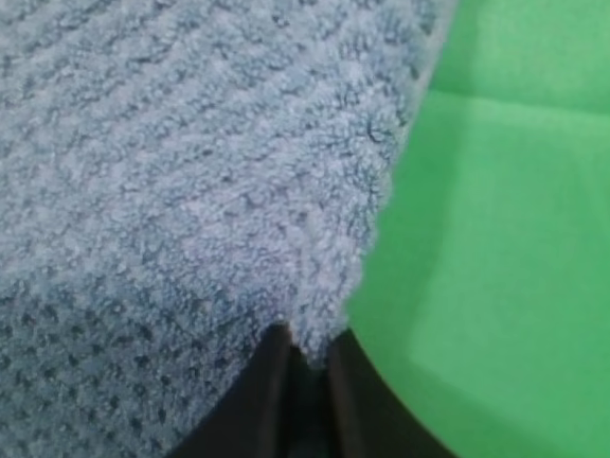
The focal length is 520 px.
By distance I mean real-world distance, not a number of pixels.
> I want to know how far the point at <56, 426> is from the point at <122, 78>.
That's roughly 88mm.
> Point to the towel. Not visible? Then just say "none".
<160, 155>
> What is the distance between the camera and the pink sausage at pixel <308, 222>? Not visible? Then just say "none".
none
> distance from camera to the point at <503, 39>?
Close to 105mm.
